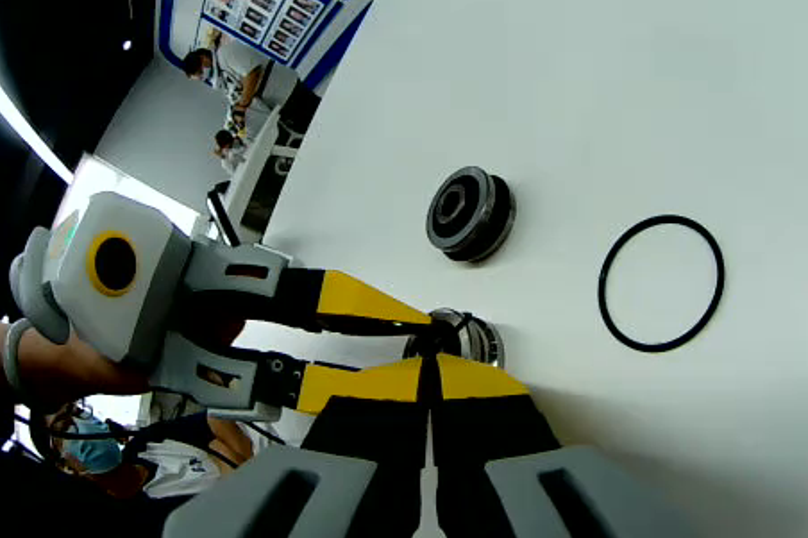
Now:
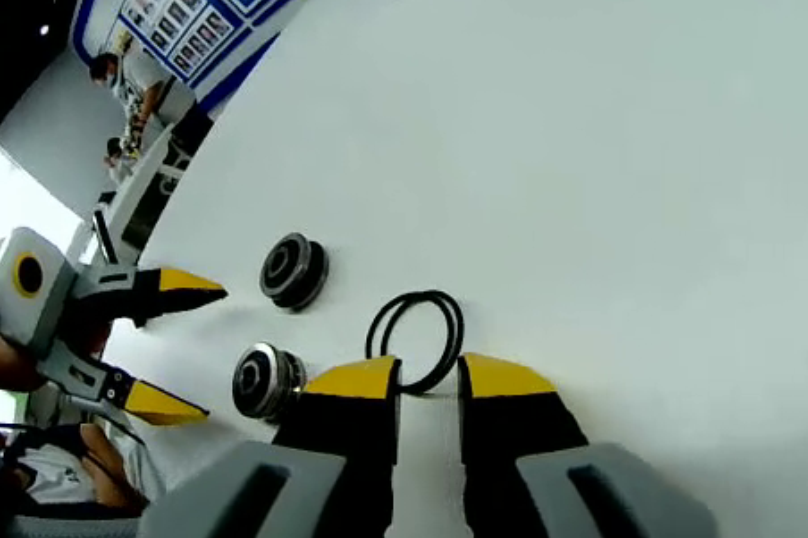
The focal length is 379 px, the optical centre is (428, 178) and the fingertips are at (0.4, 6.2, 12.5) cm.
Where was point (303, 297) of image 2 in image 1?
[486, 245]
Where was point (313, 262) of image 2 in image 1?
[499, 200]
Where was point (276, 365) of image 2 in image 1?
[466, 334]
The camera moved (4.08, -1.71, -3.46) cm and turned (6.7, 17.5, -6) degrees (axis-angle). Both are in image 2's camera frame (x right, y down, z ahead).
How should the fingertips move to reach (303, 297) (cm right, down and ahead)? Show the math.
In image 1: (486, 245)
Lens distortion: too large to triangulate
Depth ≈ 19.1 cm
Right of the camera ≈ -6.8 cm
Down from the camera ≈ 6.5 cm
Offset = (right, down, depth) - fingertips = (-6.8, 6.5, 19.1) - (0.4, 6.2, 12.5) = (-7.2, 0.3, 6.6) cm
Would the fingertips close on that exact spot? no
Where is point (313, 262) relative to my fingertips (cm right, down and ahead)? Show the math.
In image 1: (499, 200)
Lens distortion: too large to triangulate
Depth ≈ 19.7 cm
Right of the camera ≈ -6.3 cm
Down from the camera ≈ 4.6 cm
Offset = (right, down, depth) - fingertips = (-6.3, 4.6, 19.7) - (0.4, 6.2, 12.5) = (-6.7, -1.6, 7.2) cm
Would the fingertips close on that exact spot? no
